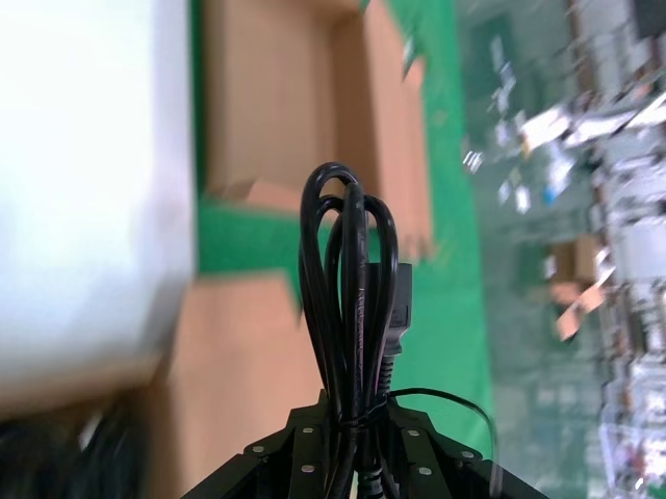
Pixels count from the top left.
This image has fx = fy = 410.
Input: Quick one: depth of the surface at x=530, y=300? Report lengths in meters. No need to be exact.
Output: 3.5 m
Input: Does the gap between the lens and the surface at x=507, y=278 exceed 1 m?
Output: Yep
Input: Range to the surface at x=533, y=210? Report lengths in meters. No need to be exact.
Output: 3.7 m
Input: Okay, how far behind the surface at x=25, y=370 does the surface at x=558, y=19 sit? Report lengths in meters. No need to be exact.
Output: 4.9 m
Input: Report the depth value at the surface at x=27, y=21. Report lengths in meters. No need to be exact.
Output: 0.2 m
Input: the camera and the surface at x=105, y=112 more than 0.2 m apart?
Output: Yep
